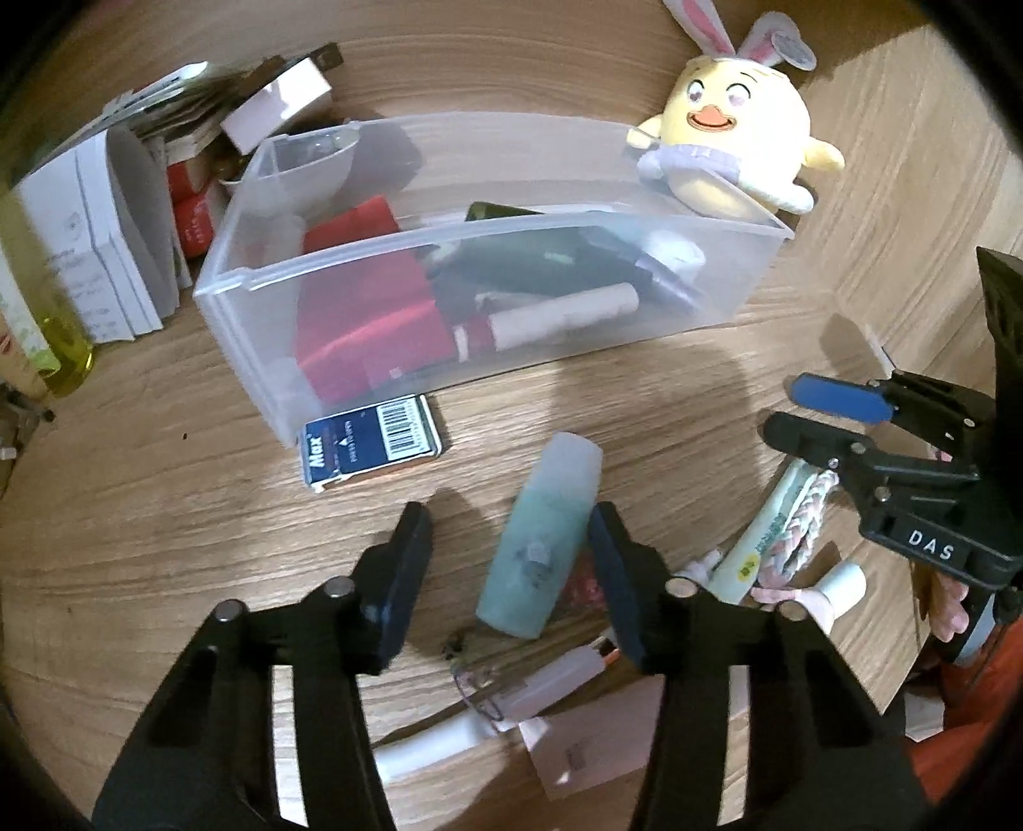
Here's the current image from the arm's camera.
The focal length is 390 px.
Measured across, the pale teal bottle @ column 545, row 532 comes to 2.4 cm.
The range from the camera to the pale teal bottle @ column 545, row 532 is 11.4 cm.
